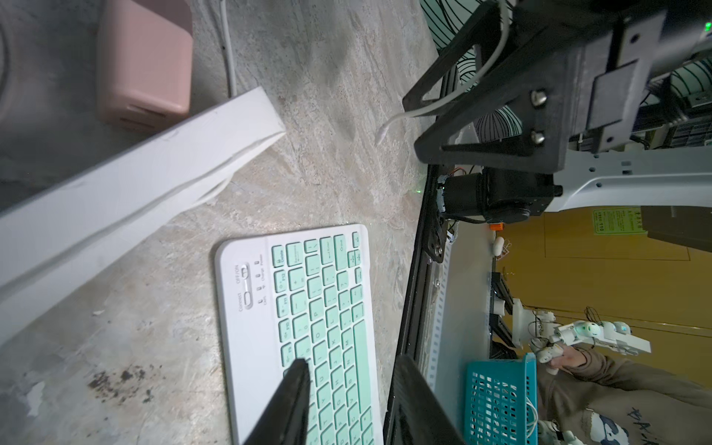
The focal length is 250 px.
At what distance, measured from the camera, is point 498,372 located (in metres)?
0.464

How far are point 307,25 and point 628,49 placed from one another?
206mm

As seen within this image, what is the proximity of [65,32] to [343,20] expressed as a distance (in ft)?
0.708

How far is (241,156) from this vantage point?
0.116 meters

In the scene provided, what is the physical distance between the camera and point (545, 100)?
0.129m

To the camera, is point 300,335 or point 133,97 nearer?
point 133,97

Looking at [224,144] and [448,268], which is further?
[448,268]

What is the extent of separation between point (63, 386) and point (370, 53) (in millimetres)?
333

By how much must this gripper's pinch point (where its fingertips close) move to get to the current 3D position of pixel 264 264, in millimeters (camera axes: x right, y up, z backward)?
(-59, 27, -73)

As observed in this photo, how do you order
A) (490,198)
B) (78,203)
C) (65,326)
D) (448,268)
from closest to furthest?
(78,203) < (65,326) < (490,198) < (448,268)

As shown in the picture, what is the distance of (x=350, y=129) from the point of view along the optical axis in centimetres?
25.0

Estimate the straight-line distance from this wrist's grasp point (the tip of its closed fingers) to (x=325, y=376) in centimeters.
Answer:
13.2

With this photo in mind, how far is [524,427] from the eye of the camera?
40.6cm

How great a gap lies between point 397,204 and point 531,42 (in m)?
0.203

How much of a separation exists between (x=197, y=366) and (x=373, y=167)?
22.2cm

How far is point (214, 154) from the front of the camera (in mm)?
108

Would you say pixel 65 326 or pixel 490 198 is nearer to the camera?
pixel 65 326

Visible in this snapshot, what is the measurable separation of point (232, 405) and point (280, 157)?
154 millimetres

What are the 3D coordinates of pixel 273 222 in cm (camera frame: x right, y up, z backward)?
(-5.5, 0.3, -17.9)

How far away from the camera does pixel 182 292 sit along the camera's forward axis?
0.134m

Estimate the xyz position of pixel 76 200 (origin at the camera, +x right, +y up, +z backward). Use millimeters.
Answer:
(-87, 8, -79)

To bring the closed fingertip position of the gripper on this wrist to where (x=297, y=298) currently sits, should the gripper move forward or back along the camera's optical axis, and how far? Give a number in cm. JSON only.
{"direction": "forward", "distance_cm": 9.3}

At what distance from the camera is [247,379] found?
0.157 m

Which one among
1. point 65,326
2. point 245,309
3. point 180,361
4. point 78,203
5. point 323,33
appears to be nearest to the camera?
point 78,203

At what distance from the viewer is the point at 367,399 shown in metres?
0.251

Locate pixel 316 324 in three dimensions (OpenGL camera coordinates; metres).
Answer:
(-0.028, -0.074, -0.202)

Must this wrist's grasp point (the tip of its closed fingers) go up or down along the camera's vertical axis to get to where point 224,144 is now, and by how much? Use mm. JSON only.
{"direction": "up", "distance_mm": 85}
